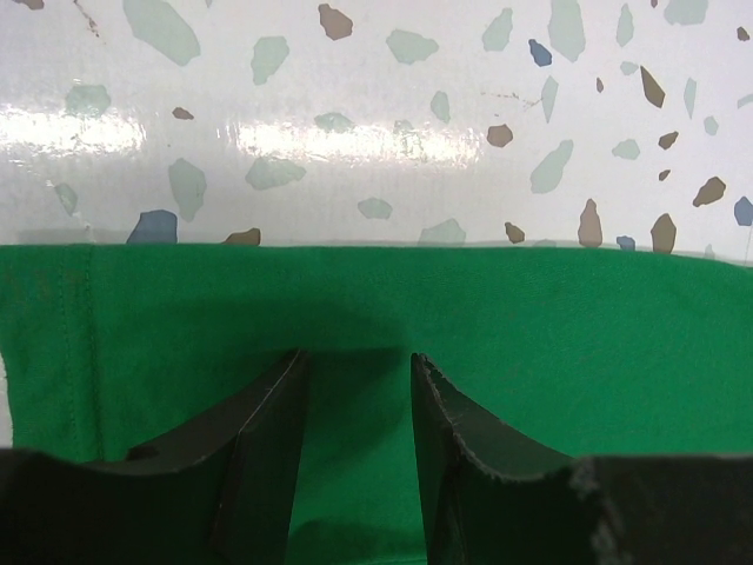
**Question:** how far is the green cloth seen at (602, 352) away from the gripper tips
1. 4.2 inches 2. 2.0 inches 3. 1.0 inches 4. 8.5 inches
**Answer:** 1

